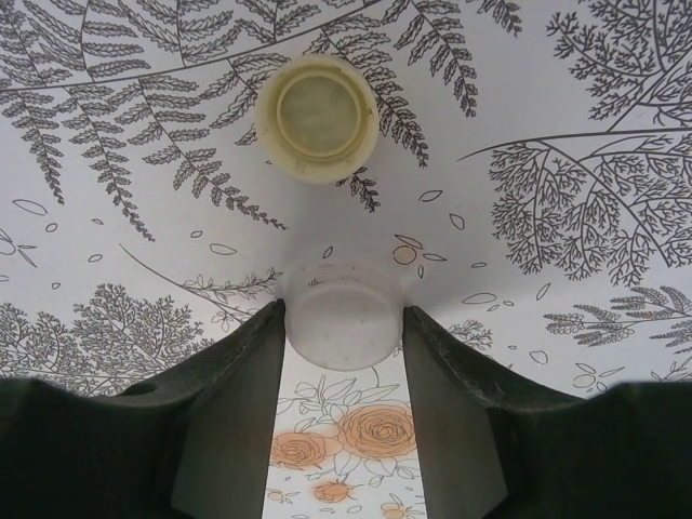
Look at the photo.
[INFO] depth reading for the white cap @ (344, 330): 13.4 cm
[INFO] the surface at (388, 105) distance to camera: 11.2 cm
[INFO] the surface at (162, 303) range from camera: 15.0 cm
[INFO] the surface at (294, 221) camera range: 13.1 cm
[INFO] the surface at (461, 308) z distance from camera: 14.8 cm
